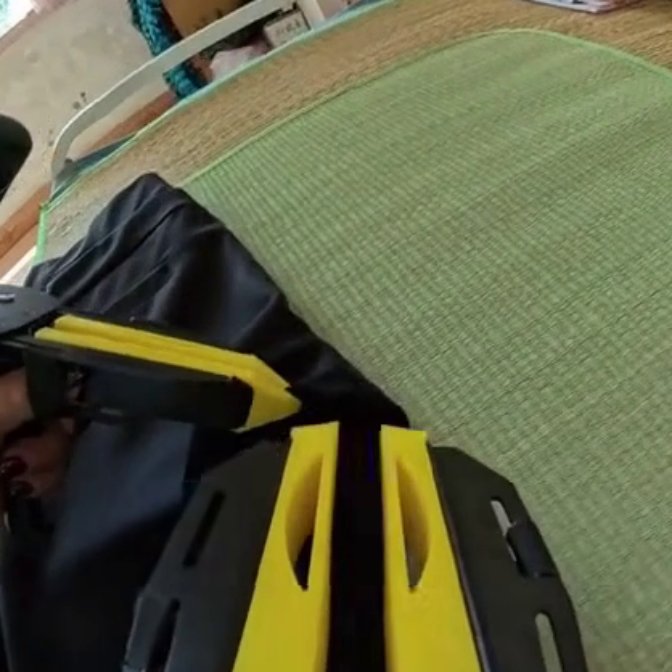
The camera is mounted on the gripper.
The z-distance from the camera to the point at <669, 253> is 26.7 cm.
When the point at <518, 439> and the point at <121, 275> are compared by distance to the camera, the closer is the point at <518, 439>.
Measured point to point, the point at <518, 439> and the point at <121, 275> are 37.4 cm apart.
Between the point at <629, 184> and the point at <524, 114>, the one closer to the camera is the point at <629, 184>.
